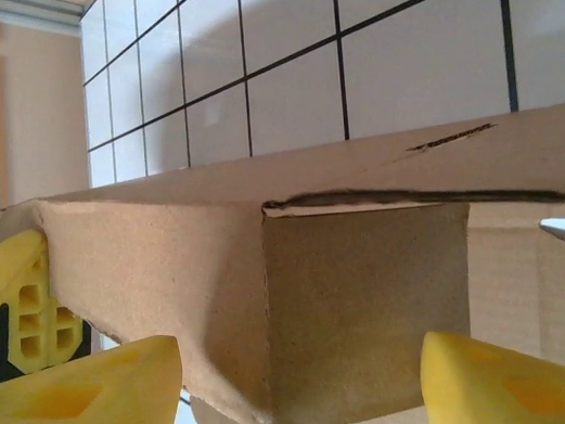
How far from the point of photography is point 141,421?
7.5cm

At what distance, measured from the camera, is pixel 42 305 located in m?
0.198

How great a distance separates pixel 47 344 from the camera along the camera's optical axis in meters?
0.203

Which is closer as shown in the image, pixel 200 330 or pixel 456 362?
pixel 456 362

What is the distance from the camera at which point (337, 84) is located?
0.878ft

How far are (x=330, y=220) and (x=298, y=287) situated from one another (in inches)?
0.61

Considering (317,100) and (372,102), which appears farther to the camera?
(317,100)

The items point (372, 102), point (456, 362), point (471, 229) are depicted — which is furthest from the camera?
point (372, 102)

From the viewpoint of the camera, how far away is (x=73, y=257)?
17.4 centimetres

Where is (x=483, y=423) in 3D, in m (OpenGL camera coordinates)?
(0.031, -0.032, -0.065)

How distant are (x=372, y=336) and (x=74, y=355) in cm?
17.8

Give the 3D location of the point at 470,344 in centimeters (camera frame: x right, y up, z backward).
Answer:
(3.6, -2.5, -8.2)

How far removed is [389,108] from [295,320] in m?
0.182

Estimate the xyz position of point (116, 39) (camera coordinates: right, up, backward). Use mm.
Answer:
(-210, 218, -537)

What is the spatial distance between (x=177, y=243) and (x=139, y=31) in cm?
45.4

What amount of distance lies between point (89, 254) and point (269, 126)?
0.629ft

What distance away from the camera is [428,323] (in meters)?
0.104

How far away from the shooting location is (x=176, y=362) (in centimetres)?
9.3

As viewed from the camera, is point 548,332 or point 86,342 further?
point 86,342

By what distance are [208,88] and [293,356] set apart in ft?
1.094

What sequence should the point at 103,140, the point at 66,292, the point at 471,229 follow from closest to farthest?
the point at 66,292, the point at 471,229, the point at 103,140

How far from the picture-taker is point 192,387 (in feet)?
0.358

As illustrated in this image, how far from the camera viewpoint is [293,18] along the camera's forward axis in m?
0.294
